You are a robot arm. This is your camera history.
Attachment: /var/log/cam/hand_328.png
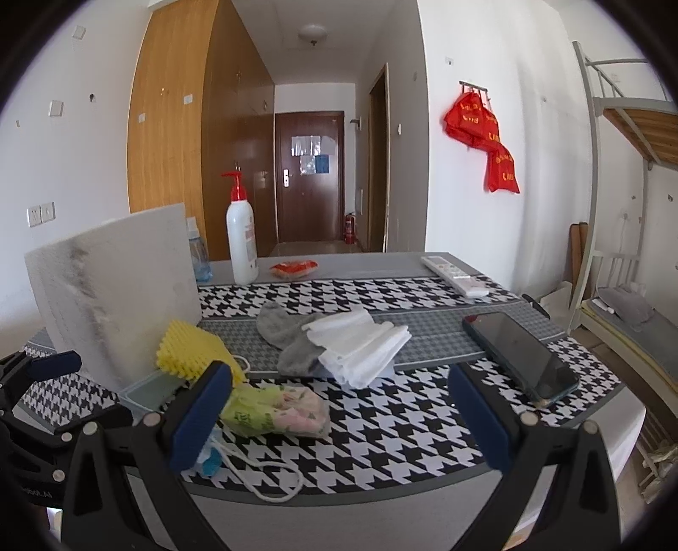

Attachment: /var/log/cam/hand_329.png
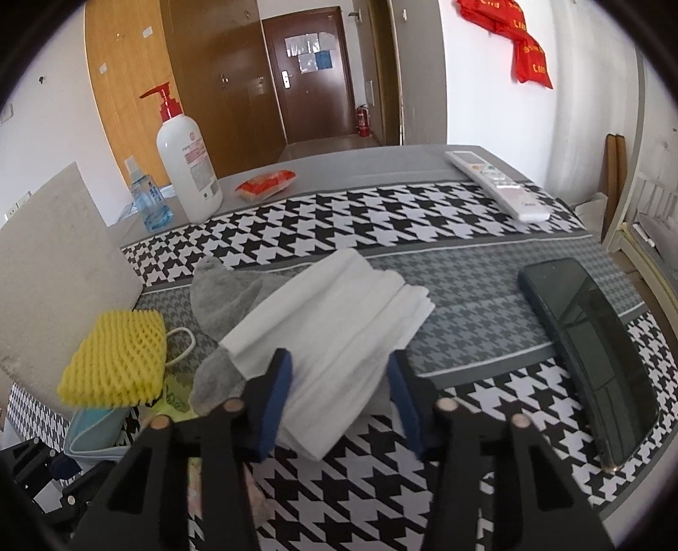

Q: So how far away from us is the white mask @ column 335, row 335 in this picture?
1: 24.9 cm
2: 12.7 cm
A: 2
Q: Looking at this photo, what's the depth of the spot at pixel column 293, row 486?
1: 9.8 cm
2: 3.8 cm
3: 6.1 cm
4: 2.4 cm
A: 1
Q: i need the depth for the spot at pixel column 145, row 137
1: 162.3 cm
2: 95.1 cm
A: 2
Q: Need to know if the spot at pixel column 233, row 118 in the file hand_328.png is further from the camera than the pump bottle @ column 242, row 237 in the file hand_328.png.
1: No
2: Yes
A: 2
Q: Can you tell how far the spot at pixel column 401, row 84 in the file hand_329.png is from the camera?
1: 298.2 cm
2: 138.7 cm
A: 2
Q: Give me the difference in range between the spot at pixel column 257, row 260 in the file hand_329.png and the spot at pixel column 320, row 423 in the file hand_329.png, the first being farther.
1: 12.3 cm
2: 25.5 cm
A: 1
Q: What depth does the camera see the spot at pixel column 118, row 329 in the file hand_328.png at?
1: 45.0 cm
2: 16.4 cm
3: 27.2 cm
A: 2
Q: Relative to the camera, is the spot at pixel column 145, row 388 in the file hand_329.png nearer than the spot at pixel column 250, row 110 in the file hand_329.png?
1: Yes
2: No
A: 1
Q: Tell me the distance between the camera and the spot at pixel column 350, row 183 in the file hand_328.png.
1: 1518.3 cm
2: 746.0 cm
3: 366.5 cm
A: 3
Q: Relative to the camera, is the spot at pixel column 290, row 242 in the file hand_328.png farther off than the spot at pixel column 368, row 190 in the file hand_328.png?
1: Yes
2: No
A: 1
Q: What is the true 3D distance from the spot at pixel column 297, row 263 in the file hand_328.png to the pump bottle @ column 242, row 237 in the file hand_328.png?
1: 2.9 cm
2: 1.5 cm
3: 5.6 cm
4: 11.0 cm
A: 4
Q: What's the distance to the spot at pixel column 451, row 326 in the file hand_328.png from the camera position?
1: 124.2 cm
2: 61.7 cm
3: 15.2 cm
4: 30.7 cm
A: 4
